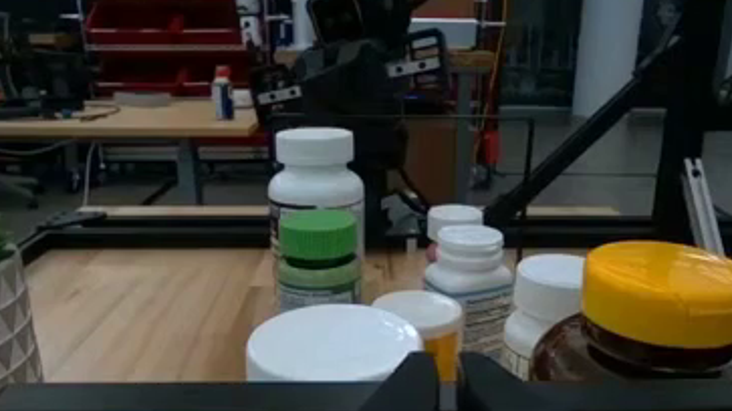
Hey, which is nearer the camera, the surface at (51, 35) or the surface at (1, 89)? The surface at (1, 89).
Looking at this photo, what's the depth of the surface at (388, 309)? Roughly 0.32 m.
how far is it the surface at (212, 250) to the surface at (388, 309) Roughly 0.48 m.
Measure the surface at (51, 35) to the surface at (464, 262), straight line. Roughly 4.02 m.
